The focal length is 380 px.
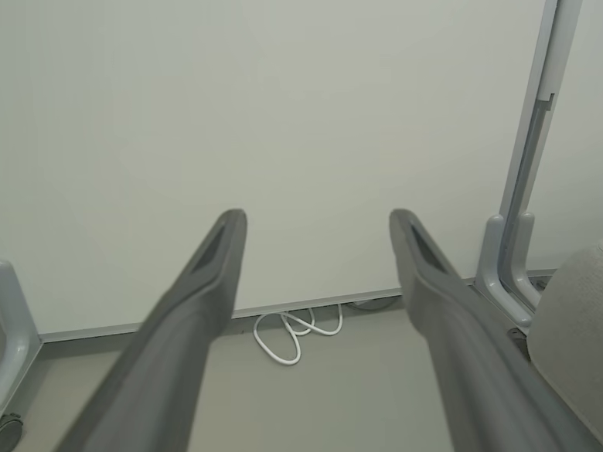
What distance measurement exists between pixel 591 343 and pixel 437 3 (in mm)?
560

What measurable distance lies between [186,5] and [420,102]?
16.21 inches

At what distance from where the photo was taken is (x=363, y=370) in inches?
29.61

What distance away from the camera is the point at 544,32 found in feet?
2.05

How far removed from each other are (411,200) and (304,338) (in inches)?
14.52

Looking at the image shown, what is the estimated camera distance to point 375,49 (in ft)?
1.97

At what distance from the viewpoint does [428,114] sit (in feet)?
2.18

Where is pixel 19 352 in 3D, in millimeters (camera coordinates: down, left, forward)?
(223, 496, 708)

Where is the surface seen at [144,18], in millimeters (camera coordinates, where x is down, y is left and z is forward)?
(-299, 225, 534)

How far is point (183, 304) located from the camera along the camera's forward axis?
79 millimetres

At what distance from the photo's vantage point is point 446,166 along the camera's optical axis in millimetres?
722

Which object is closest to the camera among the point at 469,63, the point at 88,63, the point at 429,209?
the point at 88,63

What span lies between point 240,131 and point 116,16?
0.24 meters

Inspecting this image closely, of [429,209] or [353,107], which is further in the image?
[429,209]

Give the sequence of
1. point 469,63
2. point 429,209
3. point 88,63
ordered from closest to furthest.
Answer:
point 88,63, point 469,63, point 429,209

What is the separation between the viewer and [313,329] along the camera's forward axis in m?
0.85

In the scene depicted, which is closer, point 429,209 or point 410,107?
point 410,107

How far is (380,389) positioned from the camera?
71.3cm

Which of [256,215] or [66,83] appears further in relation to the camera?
[256,215]

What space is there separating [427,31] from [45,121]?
2.040 feet

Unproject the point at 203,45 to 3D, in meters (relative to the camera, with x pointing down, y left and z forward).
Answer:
(-0.273, 0.147, 0.561)

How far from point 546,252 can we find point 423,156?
0.45 meters

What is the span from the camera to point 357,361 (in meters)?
0.77
